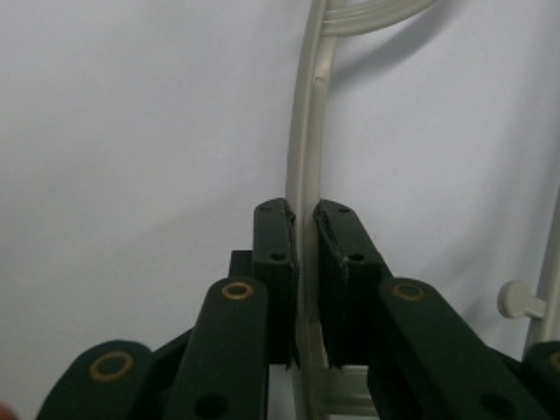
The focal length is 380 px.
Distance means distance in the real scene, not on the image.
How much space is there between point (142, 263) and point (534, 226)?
4.86 inches

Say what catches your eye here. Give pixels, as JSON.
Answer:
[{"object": "hanger", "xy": [310, 132]}]

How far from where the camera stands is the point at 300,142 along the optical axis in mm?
100

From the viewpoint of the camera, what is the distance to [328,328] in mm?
84

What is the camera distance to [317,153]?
101 mm

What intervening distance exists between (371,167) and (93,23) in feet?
0.360

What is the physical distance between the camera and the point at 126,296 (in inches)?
4.41

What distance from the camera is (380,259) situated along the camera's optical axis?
76mm

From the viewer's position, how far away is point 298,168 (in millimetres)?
99

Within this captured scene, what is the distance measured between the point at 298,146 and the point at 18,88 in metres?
0.100

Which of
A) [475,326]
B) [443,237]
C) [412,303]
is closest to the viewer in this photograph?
[412,303]

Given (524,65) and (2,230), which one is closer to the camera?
(2,230)

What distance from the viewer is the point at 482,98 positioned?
0.441ft

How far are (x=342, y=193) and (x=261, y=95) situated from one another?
43mm

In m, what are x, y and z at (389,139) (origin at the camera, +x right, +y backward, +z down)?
(0.036, -0.129, -0.024)

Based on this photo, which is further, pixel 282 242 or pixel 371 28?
pixel 371 28

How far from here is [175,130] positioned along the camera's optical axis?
125 millimetres

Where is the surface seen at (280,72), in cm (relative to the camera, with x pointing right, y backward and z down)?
(0.0, -13.2, -4.8)
